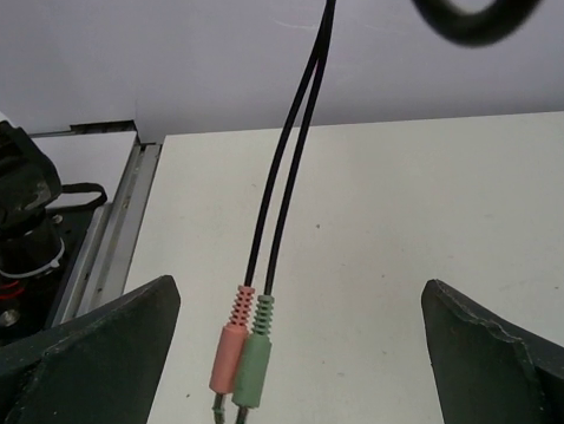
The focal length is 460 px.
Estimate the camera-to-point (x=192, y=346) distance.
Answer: 41.6 centimeters
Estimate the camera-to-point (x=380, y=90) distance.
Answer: 74.6 centimeters
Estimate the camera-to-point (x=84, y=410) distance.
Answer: 9.3 centimeters
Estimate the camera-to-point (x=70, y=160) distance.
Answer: 68.9 centimeters
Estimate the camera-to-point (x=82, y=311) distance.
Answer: 47.5 centimeters
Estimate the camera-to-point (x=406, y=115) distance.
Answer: 77.3 centimeters
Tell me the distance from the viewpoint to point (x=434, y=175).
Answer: 61.4 centimeters
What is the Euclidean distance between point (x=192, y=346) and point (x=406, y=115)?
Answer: 54.0 centimeters
